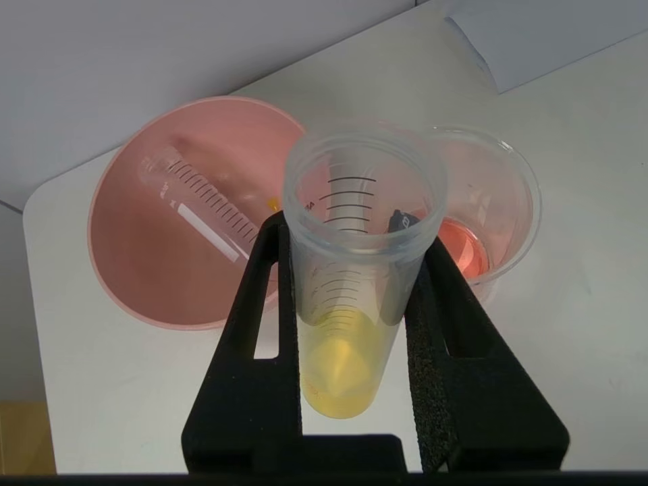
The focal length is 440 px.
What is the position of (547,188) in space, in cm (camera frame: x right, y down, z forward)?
(15.2, -3.7, 30.0)

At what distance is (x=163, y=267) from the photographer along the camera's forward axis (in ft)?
0.982

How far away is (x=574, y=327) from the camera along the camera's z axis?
10.60 inches

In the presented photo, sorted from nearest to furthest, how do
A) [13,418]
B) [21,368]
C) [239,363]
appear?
[239,363] → [21,368] → [13,418]

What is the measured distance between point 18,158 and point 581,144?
1.399 ft

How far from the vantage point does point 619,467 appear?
0.243 meters

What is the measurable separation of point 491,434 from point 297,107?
1.076ft

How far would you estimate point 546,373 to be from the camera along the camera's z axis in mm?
263

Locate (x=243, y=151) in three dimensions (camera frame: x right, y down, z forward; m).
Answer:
(-0.058, -0.066, 0.310)

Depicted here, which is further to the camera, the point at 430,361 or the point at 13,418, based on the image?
the point at 13,418

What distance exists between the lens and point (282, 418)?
6.8 cm

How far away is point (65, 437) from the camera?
0.977 feet

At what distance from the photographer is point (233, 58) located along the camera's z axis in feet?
1.136

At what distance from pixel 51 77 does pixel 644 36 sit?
429 mm

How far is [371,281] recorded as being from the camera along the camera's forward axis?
97 millimetres

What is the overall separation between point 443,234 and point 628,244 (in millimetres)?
113

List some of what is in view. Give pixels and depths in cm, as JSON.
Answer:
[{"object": "empty tube", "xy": [200, 202], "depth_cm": 27.7}]

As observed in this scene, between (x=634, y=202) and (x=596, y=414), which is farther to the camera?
(x=634, y=202)
